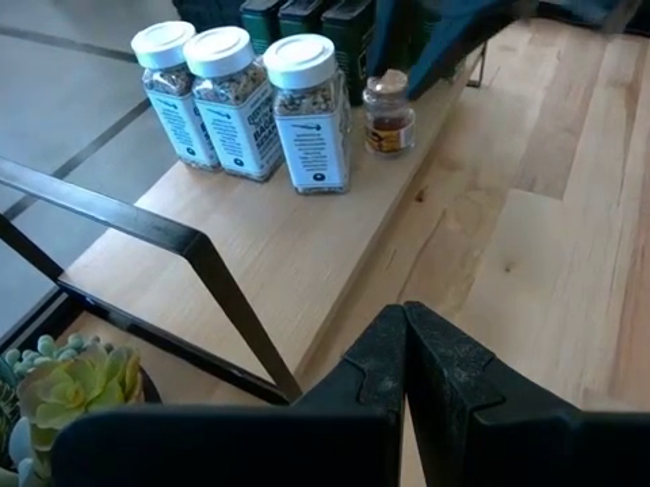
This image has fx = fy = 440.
Question: How far off is the spot at (359, 153) from whoever took this picture? Use centimetres. A rough figure will do.
Answer: about 37 cm

Question: What's the camera's distance to the spot at (174, 81)? Use centimetres. A rough figure will do.
Answer: about 31 cm

Question: Camera-wise, the spot at (647, 111) or the spot at (523, 291), which is closer?
Answer: the spot at (523, 291)

Question: Camera distance of the spot at (64, 152)? Use centimetres. A rough figure will do.
Answer: about 205 cm

Question: How far back from the lens is the spot at (221, 22)? Use centimetres. A rough figure will do.
Answer: about 43 cm

Question: What is the direct line distance between the spot at (221, 22) and the spot at (64, 152)? Use centimetres. A rough figure will do.
Answer: about 196 cm

